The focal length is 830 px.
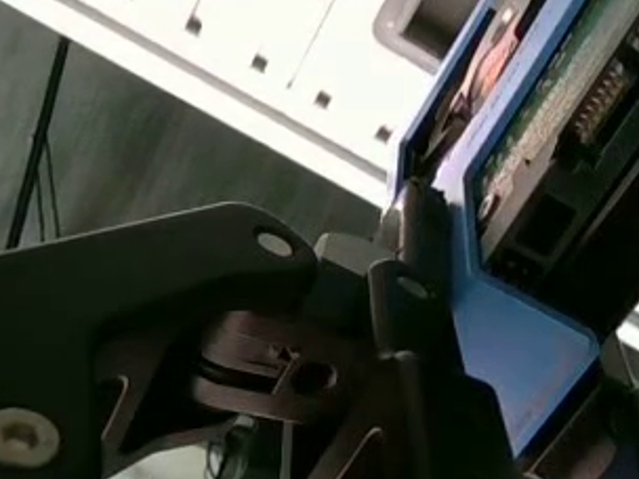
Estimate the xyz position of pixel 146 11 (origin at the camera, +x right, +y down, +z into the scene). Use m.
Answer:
(-0.092, -0.122, 0.485)

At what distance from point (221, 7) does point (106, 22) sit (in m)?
0.066

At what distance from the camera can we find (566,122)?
12.3cm

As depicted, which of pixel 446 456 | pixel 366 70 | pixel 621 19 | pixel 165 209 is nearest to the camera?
pixel 446 456

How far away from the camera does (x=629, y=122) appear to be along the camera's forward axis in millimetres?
118

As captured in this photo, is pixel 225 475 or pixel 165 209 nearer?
pixel 225 475

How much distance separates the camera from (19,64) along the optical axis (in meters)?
1.370

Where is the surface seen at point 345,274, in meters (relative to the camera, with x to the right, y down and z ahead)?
(0.004, 0.005, 0.119)

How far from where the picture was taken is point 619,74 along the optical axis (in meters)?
0.118

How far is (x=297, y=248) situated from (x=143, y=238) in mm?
21

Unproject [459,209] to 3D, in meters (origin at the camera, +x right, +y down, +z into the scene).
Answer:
(0.025, -0.005, 0.148)

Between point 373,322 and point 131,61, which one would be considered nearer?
point 373,322

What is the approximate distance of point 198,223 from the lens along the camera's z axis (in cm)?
10.9

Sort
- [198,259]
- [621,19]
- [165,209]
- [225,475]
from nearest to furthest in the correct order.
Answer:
[198,259]
[621,19]
[225,475]
[165,209]

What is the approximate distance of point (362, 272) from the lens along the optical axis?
121 mm

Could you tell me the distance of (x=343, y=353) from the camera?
110 millimetres

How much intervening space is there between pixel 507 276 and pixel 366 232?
1282mm

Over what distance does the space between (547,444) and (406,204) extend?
1.99 inches

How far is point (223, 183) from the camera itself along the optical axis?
1.406 meters

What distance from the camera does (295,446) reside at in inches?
4.30

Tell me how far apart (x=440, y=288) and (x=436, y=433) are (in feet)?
0.129

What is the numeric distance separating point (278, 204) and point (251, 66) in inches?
36.27

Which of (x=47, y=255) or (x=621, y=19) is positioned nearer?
(x=47, y=255)
